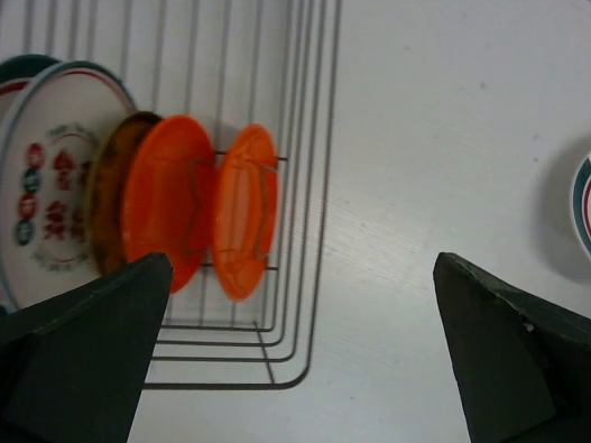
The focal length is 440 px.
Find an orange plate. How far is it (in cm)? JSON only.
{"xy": [245, 200], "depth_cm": 36.7}
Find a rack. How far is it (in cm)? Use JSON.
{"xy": [218, 31], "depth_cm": 43.8}
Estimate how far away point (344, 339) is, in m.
0.47
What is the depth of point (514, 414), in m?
0.09
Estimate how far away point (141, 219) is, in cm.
31.7
